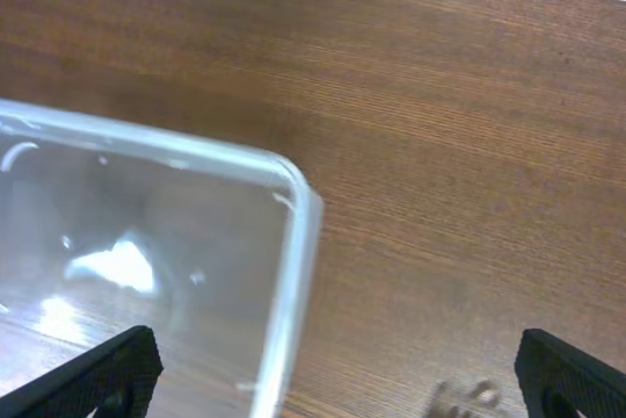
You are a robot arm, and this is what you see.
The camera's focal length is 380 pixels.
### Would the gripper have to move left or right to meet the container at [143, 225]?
left

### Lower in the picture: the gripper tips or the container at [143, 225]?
the gripper tips

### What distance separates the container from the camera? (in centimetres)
35.4cm

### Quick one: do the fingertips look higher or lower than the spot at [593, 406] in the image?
higher

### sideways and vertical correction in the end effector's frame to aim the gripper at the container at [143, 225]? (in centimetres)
left by 18.2cm, down by 9.1cm

